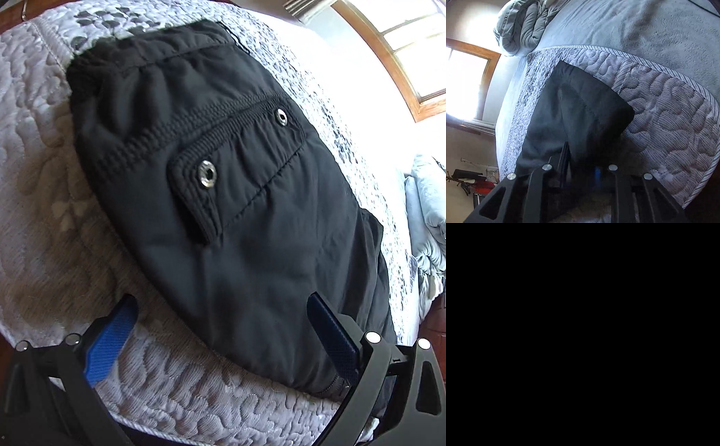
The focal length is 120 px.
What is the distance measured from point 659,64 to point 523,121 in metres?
0.468

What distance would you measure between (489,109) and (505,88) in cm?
53.9

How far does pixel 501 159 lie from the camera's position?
82.8 cm

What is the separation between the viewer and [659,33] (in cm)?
11.4

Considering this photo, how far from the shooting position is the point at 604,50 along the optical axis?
6.90 inches

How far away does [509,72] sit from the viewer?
5.364 feet

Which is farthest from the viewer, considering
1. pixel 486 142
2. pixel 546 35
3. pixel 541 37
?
pixel 486 142

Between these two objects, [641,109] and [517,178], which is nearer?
[517,178]

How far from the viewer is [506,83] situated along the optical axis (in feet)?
5.529

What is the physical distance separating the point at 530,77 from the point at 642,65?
52.0cm

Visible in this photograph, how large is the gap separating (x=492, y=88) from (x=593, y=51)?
2156mm

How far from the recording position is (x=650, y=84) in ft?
0.381

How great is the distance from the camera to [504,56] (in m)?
1.474

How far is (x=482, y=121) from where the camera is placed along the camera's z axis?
1659mm

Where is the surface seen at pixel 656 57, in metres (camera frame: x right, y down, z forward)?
(0.096, -0.071, 0.117)

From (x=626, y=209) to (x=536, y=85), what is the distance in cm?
42.5

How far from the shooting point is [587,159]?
0.099 meters

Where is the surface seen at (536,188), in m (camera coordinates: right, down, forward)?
(-0.026, 0.044, 0.052)

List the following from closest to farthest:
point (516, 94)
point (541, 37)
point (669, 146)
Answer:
point (669, 146) < point (541, 37) < point (516, 94)

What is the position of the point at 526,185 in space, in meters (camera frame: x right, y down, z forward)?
(-0.039, 0.050, 0.061)

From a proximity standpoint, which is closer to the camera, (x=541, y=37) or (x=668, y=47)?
(x=668, y=47)

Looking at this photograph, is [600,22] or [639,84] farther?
[600,22]

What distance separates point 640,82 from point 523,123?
0.424 meters
